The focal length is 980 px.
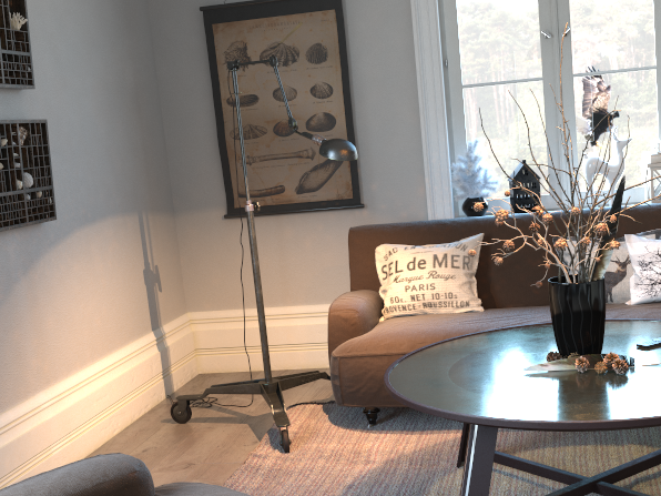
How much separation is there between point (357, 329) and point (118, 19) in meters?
2.08

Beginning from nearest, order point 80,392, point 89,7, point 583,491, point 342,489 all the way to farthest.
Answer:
1. point 583,491
2. point 342,489
3. point 80,392
4. point 89,7

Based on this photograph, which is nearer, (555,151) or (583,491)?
(583,491)

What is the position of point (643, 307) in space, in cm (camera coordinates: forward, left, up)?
(408, -131, -25)

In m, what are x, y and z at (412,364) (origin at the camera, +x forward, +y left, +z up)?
(3.31, -0.28, -0.40)

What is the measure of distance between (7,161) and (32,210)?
0.91ft

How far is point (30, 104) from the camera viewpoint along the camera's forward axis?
4158mm

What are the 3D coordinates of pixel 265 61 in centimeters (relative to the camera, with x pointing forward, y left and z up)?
(411, 27, 76)

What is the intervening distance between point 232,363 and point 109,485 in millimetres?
3279

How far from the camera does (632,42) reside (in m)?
4.98

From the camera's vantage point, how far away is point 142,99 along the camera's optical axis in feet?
17.3

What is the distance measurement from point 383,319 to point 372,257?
0.34m

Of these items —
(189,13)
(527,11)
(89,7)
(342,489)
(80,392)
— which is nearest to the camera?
(342,489)

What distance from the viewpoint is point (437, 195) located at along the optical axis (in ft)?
17.2

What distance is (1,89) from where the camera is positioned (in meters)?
3.96

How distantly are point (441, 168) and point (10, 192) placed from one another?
229 centimetres

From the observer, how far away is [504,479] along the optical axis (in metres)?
3.44

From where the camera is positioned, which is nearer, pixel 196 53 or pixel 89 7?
pixel 89 7

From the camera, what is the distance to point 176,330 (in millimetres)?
5416

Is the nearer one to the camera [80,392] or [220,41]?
[80,392]

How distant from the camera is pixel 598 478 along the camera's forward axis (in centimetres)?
314

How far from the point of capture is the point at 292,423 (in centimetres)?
430

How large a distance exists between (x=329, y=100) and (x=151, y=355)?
163cm
